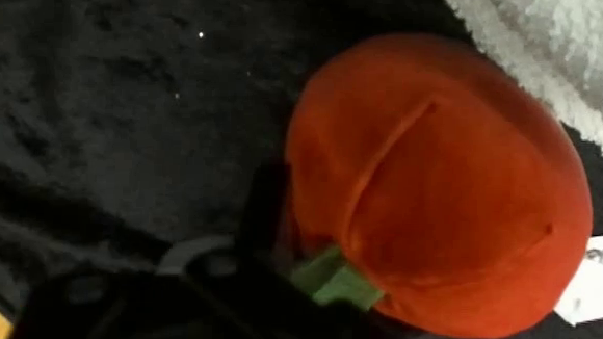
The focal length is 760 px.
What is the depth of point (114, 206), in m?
0.244
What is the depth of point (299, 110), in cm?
20.1
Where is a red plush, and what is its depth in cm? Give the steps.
Location: (433, 158)
Opposite edges: (308, 85), (562, 289)
Size in pixels = sqrt((562 - 308)**2 + (289 - 85)**2) = 326 px
True size ~ 8.1 cm
Distance from the camera = focal length * true size / size in pixels = 760 * 8.1 / 326 = 18.9 cm
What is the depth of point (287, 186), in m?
0.145
